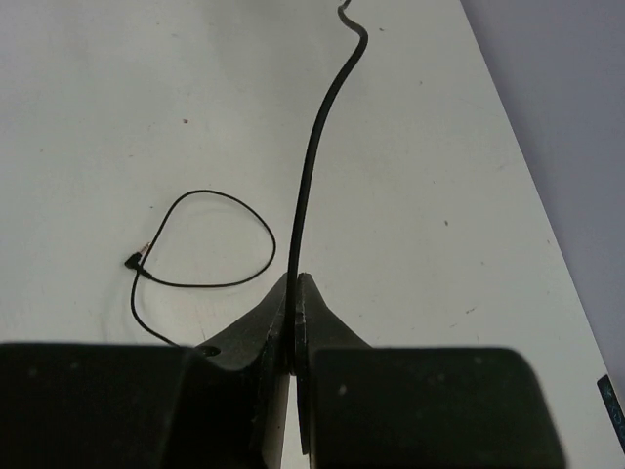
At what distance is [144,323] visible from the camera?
30.6cm

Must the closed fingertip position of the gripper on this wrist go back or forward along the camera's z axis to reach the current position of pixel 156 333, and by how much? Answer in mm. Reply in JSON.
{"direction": "forward", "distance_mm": 158}

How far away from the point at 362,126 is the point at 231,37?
0.179m

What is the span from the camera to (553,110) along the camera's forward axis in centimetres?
56.2

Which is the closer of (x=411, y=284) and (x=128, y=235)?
(x=128, y=235)

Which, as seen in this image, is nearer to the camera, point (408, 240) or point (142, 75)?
point (142, 75)

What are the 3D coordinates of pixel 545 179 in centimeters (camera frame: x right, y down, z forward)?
(36.2, -9.5, 59.1)

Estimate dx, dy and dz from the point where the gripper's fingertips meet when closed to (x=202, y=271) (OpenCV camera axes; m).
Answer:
(-0.091, 0.011, 0.188)

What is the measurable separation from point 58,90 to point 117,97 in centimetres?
4.6

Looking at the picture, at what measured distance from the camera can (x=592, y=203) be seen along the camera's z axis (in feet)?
1.773

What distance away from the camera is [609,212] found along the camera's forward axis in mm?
524

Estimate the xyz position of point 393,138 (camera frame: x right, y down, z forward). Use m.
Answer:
(0.102, -0.129, 0.485)

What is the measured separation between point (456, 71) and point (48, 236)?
1.885ft

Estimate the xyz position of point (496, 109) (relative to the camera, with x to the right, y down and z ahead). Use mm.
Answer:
(292, -207, 602)

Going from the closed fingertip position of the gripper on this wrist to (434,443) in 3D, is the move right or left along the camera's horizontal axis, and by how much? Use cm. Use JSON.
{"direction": "right", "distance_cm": 1.6}

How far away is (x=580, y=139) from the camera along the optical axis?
539 millimetres

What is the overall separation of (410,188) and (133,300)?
1.098 feet

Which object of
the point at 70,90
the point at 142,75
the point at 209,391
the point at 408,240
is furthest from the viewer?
the point at 408,240

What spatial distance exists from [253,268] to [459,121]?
1.265ft

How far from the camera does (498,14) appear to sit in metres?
0.604

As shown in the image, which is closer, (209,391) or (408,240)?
(209,391)

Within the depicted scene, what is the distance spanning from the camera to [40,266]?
0.286 meters

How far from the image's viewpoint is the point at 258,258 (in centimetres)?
36.4

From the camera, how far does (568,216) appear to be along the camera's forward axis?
57.0 cm

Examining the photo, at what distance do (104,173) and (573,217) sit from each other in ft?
2.022

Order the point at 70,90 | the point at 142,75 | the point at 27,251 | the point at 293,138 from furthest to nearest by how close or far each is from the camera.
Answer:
the point at 293,138 > the point at 142,75 > the point at 70,90 > the point at 27,251

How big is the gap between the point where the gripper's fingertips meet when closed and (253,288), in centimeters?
21.2
